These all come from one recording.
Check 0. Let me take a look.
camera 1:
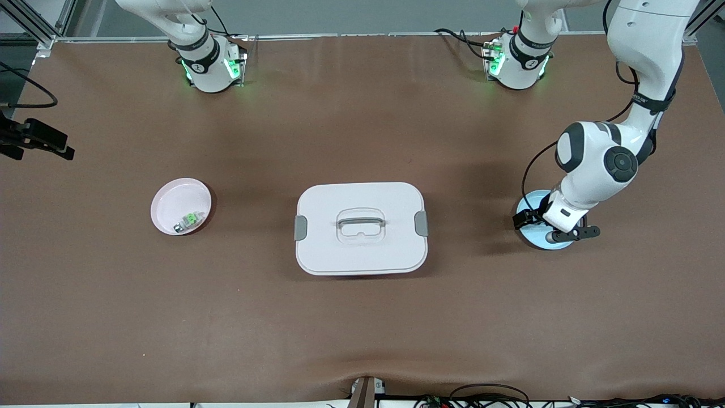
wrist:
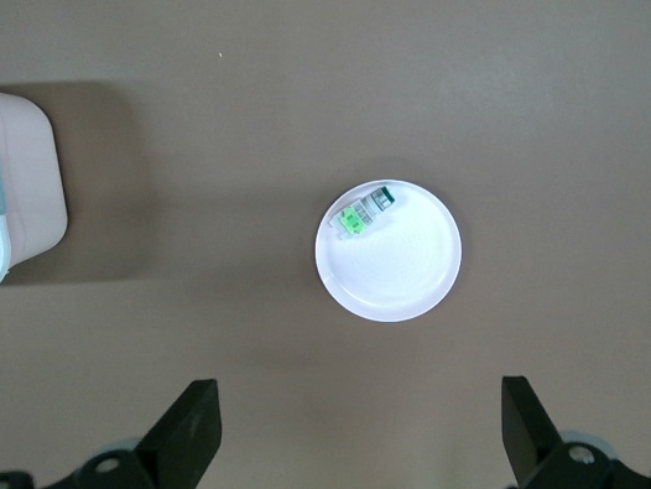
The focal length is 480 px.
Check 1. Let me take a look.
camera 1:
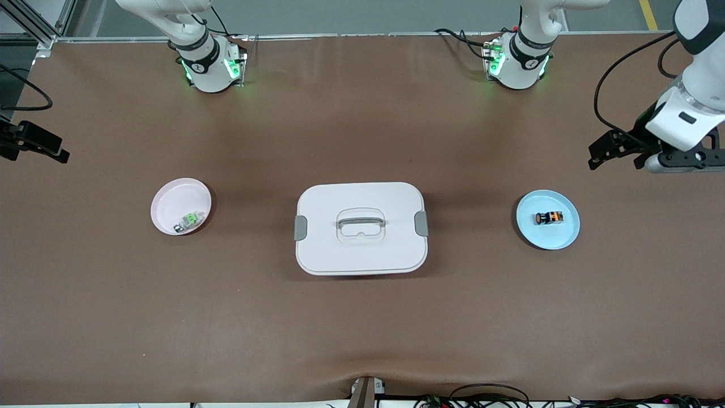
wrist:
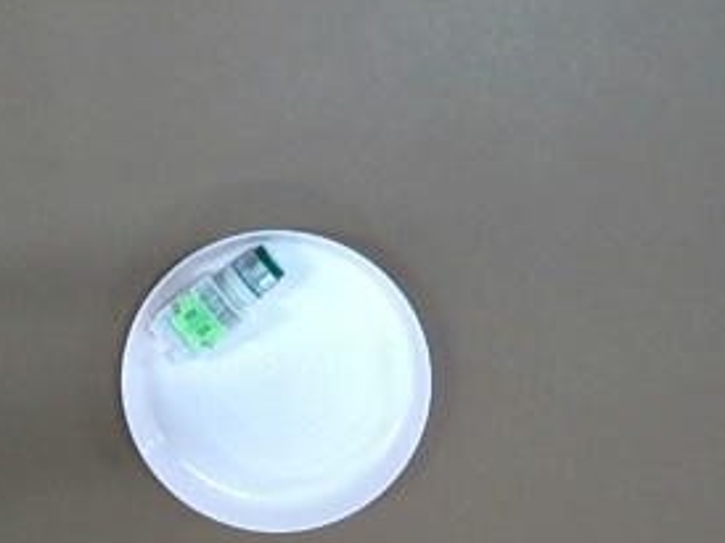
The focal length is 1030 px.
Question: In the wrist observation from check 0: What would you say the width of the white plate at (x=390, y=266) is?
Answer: 7.3in

